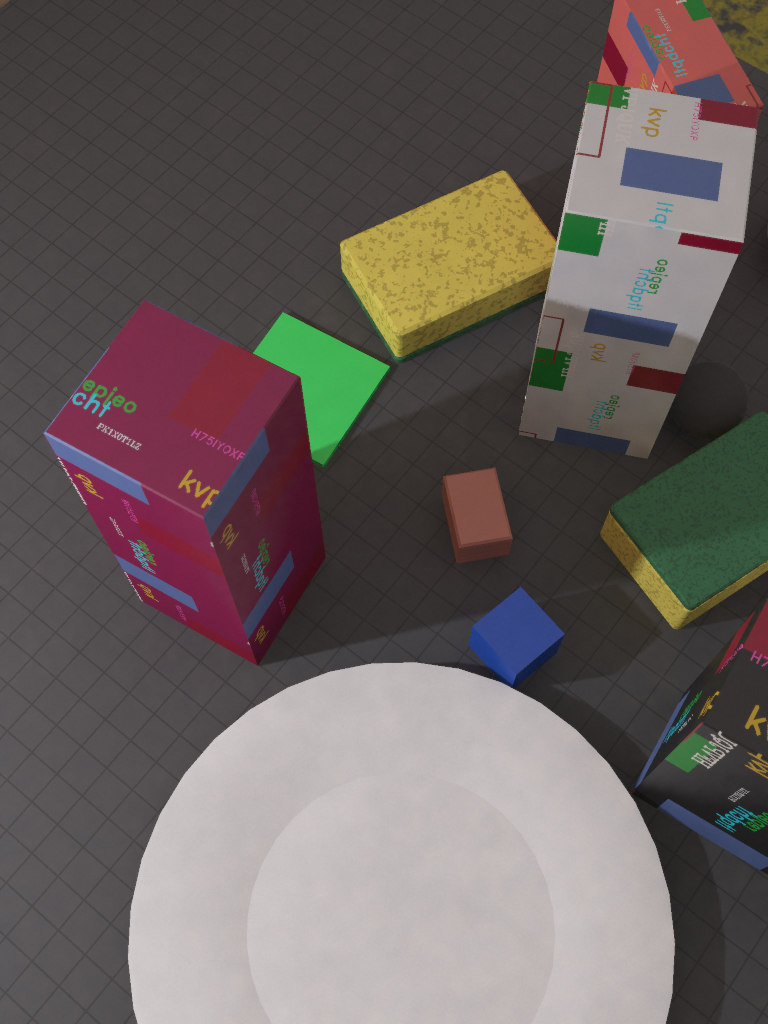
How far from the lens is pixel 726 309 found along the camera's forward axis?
0.71 meters

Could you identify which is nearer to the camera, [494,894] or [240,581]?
[240,581]

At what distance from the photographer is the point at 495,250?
68.9cm

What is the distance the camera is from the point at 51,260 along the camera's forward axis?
72.8 cm

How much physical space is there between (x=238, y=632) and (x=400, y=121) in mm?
372

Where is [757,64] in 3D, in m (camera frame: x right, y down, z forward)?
(0.624, -0.748, 1.999)

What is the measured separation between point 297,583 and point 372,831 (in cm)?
13.0

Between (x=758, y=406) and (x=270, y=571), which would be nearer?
(x=270, y=571)

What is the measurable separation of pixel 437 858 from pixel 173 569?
0.630ft

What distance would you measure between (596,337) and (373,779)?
243 mm

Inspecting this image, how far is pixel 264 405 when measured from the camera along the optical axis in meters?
0.46

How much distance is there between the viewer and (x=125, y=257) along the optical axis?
729 mm

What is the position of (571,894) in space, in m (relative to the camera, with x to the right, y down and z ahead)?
(0.090, 0.183, 0.572)

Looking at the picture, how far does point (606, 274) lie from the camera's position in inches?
20.71

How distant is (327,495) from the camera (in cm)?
66.5

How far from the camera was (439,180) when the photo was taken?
2.462 feet

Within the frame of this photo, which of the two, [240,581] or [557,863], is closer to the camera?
[240,581]
